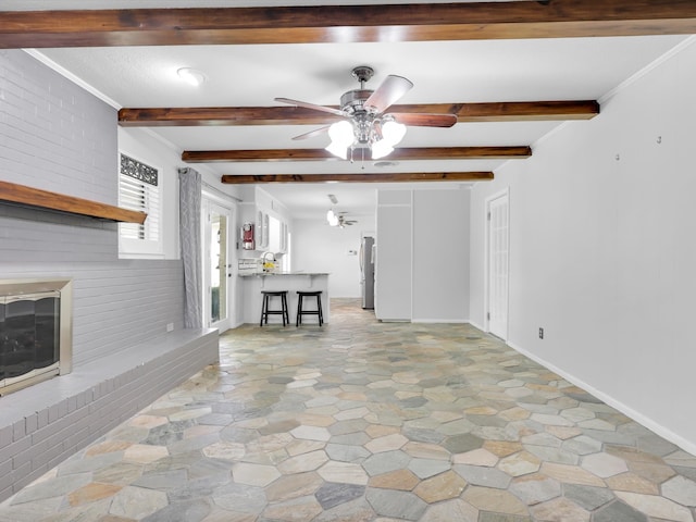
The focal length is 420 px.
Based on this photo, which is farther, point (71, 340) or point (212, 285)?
point (212, 285)

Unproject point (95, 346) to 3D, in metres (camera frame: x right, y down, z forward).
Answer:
(-1.93, 0.65, 3.17)

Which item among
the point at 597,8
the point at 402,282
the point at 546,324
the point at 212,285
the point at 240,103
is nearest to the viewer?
the point at 597,8

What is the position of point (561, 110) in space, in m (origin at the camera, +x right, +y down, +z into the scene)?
(1.74, -1.23, 3.39)

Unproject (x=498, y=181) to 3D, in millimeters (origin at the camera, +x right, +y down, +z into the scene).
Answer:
(2134, -1133, 5898)

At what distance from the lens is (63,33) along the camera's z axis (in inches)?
83.4

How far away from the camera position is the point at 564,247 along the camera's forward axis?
12.9ft

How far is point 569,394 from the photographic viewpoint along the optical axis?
3.47 m

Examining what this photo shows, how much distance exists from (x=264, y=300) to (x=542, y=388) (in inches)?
183

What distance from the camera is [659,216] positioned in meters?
2.69

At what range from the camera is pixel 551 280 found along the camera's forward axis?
4.21 metres

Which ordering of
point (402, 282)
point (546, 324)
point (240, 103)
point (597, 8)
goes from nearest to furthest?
point (597, 8)
point (240, 103)
point (546, 324)
point (402, 282)

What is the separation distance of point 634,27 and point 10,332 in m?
3.74

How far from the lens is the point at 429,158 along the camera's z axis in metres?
4.77

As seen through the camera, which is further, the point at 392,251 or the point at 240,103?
the point at 392,251

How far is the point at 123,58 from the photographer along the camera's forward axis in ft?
8.77

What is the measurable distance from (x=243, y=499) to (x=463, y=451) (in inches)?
50.0

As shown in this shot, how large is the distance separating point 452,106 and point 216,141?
256cm

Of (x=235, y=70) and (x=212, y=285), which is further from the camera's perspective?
(x=212, y=285)

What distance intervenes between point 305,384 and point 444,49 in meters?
2.86

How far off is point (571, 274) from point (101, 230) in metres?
4.04

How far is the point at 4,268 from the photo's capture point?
2383mm

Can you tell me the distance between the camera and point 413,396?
11.2 ft
